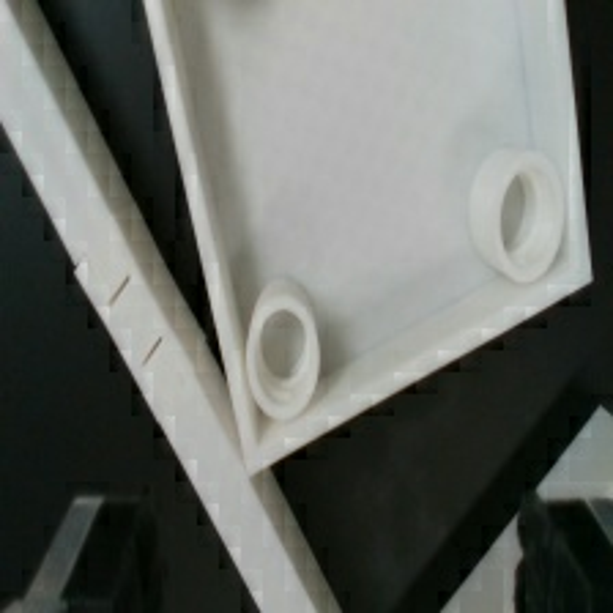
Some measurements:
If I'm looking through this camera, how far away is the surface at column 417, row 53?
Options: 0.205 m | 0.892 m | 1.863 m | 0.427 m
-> 0.205 m
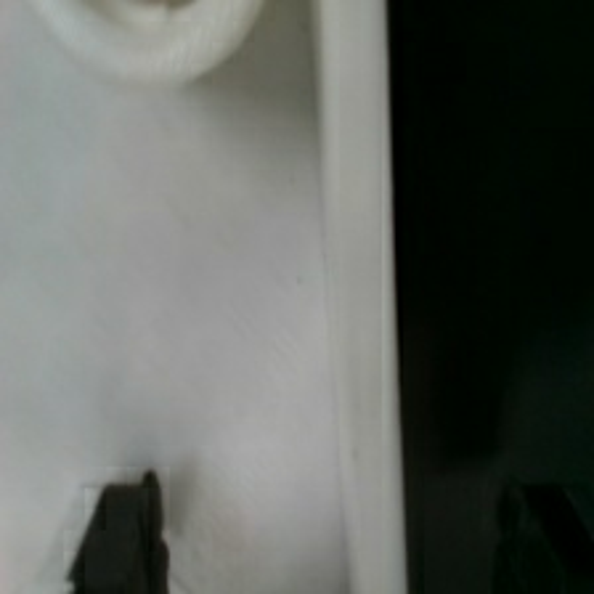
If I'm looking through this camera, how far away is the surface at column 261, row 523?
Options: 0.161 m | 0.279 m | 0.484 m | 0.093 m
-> 0.093 m
